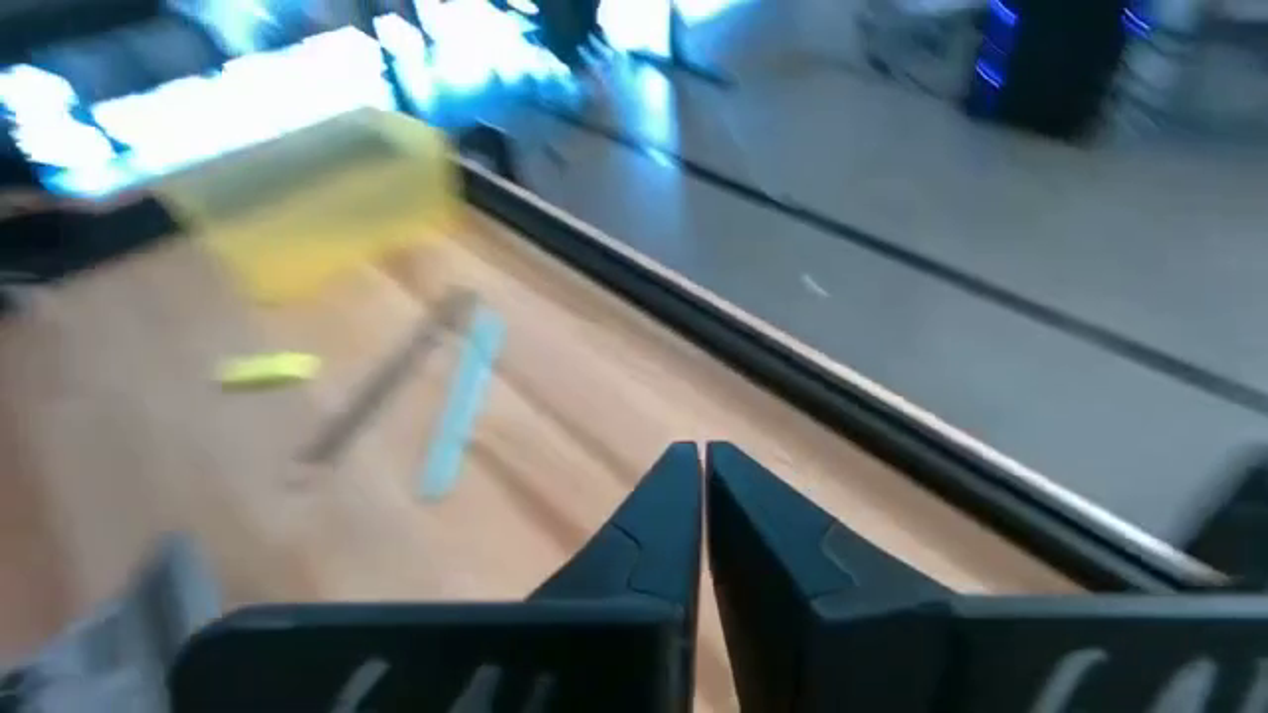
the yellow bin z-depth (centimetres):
44.9
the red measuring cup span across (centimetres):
not found
